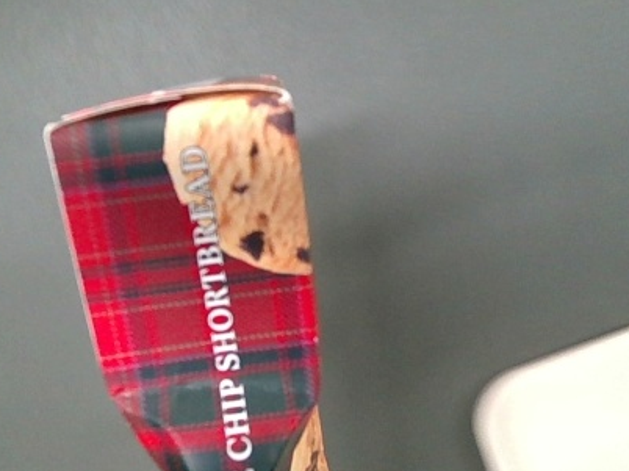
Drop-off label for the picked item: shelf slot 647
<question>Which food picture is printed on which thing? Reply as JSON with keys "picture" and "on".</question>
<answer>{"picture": "chocolate chip shortbread", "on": "red tartan box"}</answer>
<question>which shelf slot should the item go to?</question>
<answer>slot 647</answer>
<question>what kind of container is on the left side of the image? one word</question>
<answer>box</answer>
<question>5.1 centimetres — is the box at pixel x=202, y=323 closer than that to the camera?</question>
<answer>no</answer>
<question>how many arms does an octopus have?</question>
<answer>eight arms</answer>
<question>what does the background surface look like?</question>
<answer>plain dark grey</answer>
